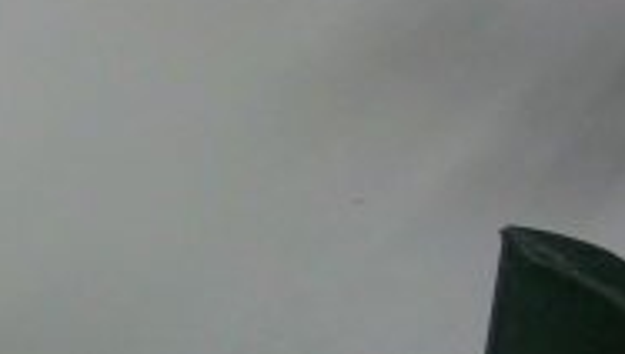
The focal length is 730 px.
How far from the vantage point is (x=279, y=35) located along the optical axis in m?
0.35

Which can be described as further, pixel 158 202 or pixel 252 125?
pixel 252 125

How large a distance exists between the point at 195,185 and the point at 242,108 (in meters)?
0.05

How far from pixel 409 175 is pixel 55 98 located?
0.486 feet

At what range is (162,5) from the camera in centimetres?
36.2

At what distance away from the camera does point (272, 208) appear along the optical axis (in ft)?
0.87

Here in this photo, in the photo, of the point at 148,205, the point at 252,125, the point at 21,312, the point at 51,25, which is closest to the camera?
the point at 21,312

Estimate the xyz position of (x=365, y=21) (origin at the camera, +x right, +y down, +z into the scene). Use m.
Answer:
(0.024, -0.075, 0.368)

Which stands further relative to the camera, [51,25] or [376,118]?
[51,25]

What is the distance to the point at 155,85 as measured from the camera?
313 mm

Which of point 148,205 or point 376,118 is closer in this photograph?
point 148,205

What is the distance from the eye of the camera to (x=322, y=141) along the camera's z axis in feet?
0.97

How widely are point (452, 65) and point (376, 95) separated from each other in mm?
45

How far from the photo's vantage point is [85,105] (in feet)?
0.97

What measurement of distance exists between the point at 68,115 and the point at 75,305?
0.328ft

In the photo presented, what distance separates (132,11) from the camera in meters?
0.36

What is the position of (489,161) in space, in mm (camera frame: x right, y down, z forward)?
(66, -5, 299)

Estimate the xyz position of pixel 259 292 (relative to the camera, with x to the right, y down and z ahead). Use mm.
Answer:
(-18, 38, 236)

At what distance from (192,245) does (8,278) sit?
0.06 m

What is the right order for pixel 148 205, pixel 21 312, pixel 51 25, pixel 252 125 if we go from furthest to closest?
pixel 51 25 > pixel 252 125 > pixel 148 205 > pixel 21 312

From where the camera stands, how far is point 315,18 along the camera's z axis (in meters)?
0.37

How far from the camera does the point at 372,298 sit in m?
0.24

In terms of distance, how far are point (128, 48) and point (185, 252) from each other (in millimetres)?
129
